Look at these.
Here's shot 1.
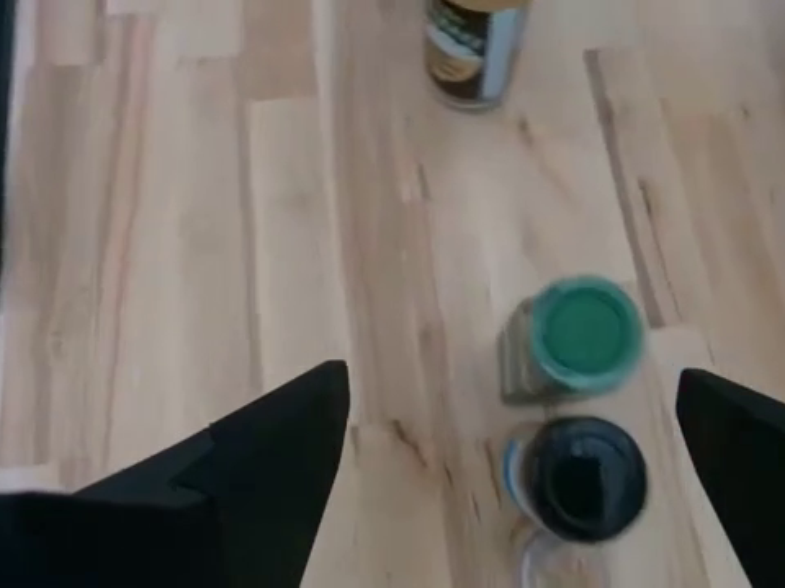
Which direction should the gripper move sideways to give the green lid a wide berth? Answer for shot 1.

Left

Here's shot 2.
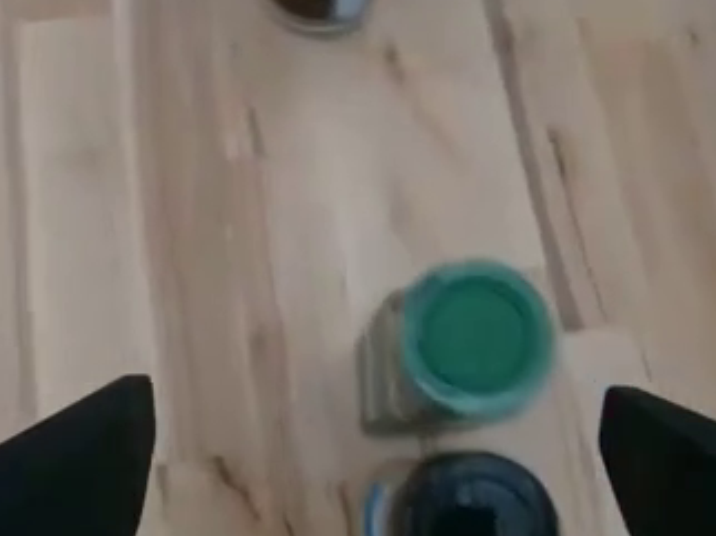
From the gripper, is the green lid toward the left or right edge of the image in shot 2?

Right

